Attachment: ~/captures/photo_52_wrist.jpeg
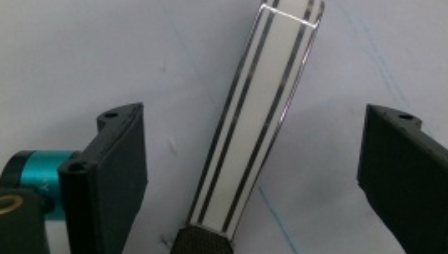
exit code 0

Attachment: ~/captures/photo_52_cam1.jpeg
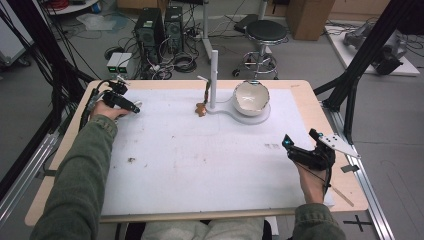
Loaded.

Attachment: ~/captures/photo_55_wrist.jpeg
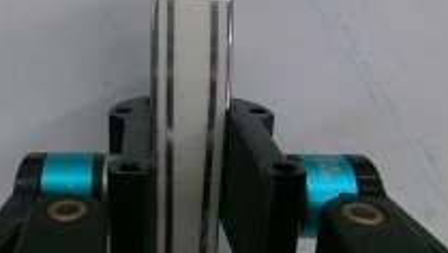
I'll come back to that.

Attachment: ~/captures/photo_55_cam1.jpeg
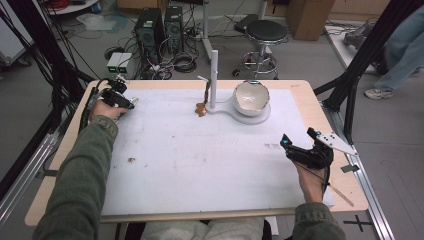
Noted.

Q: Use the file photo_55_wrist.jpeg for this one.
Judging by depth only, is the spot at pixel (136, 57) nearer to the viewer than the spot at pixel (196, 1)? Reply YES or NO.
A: NO
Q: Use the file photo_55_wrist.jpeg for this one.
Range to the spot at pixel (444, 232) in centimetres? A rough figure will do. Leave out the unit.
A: 13
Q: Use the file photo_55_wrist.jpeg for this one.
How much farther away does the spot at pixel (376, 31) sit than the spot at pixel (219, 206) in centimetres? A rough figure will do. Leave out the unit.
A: 5
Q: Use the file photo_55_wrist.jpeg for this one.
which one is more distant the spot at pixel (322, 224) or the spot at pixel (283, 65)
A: spot at pixel (283, 65)
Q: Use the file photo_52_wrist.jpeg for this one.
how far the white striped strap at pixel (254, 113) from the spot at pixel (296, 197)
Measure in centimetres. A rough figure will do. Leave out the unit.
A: 3
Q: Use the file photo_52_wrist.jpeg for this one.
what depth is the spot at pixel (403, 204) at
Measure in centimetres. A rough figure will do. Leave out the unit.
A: 8
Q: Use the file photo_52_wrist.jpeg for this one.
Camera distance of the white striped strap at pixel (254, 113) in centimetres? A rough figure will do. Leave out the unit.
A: 10
